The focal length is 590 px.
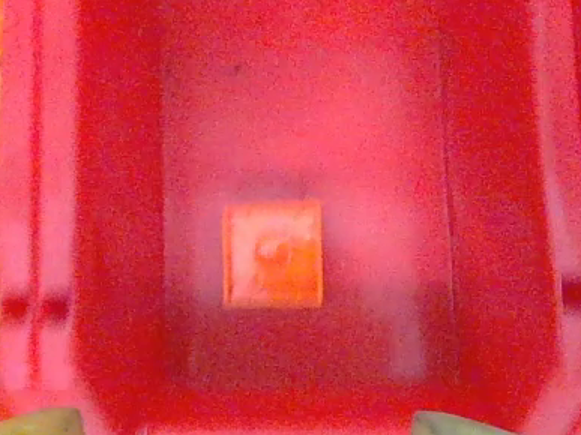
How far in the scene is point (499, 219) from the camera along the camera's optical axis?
156 mm

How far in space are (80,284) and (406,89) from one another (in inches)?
5.10

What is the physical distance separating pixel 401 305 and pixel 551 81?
0.093 m

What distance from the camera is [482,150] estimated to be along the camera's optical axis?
16.8 cm

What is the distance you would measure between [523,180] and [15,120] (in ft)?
0.386

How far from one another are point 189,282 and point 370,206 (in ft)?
0.219

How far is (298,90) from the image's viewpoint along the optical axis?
0.207 m

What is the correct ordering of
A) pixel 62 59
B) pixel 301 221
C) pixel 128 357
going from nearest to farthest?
pixel 62 59, pixel 128 357, pixel 301 221

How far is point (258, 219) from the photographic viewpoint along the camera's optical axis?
0.639 ft

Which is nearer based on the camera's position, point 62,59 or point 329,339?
point 62,59

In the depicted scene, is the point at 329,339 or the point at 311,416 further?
the point at 329,339

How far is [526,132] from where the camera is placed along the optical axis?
0.137 meters

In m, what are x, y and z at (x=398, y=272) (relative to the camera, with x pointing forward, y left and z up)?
(0.201, -0.036, -0.018)

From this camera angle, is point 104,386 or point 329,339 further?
point 329,339

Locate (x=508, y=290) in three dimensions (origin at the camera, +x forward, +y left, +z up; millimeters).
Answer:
(152, -54, -18)

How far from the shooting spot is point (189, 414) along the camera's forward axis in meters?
0.165

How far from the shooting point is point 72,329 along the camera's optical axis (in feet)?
0.416

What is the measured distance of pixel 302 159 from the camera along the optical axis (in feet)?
0.673

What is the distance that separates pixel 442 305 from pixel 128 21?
13.4 cm

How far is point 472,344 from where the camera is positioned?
18.2cm

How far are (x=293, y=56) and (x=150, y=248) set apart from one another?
0.274 feet

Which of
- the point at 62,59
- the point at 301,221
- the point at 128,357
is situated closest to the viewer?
the point at 62,59

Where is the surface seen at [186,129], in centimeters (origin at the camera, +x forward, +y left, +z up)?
(20.7, 3.7, 3.1)
